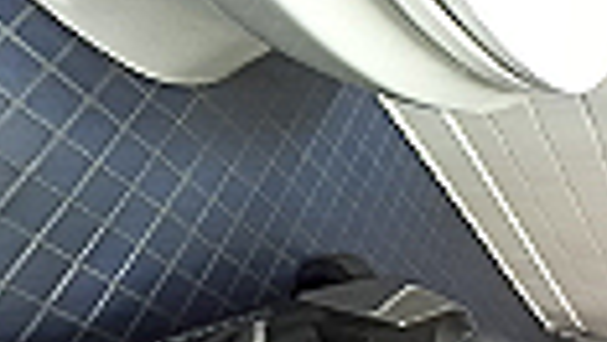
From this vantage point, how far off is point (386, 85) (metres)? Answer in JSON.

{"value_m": 0.297}

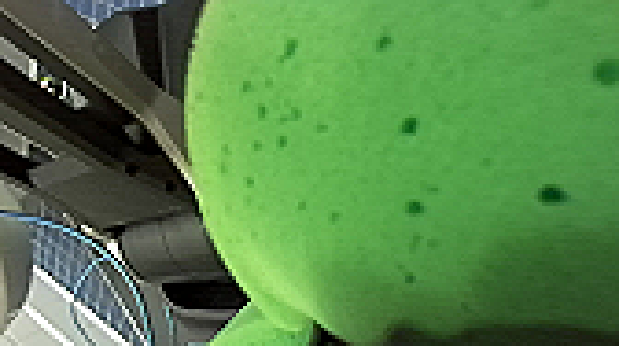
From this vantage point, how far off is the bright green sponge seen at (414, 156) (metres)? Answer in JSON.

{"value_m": 0.052}

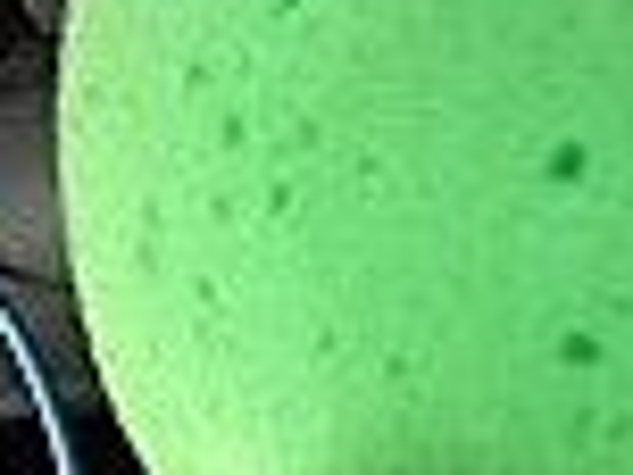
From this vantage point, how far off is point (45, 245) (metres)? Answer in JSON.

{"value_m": 0.164}

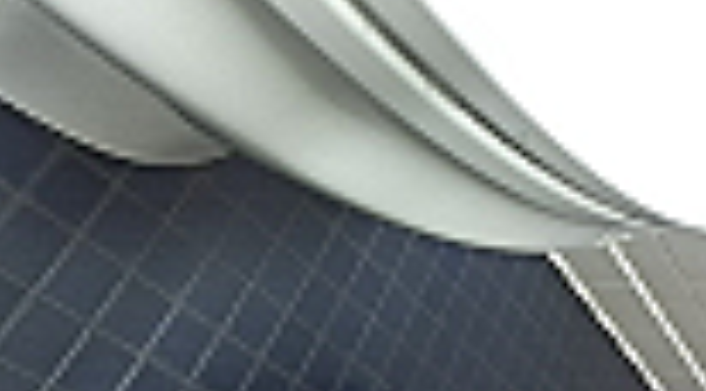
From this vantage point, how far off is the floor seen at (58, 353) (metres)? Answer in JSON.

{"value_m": 0.510}

